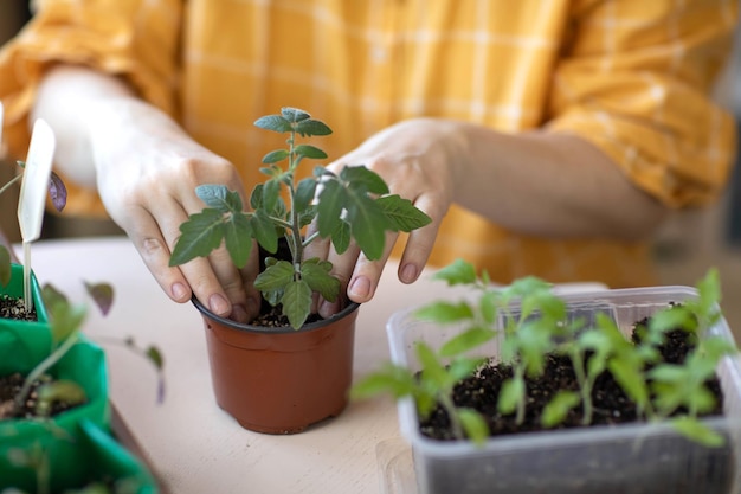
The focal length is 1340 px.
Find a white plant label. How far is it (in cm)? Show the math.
Location: (34, 193)
Edge pixels: (27, 307), (42, 120)
Apparent size = √((42 − 27)² + (307 − 120)²) = 188 px
Physical size ≈ 10.1 cm
Depth = focal length × physical size / apparent size = 1340 × 10.1 / 188 = 72.0 cm
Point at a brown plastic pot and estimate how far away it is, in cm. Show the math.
Location: (281, 370)
Edge pixels: (211, 370), (352, 370)
Apparent size = 352 − 211 = 141 px
Physical size ≈ 8.3 cm
Depth = focal length × physical size / apparent size = 1340 × 8.3 / 141 = 78.9 cm
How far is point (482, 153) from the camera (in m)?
0.99
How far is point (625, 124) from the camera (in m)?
1.11
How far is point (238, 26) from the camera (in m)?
1.16
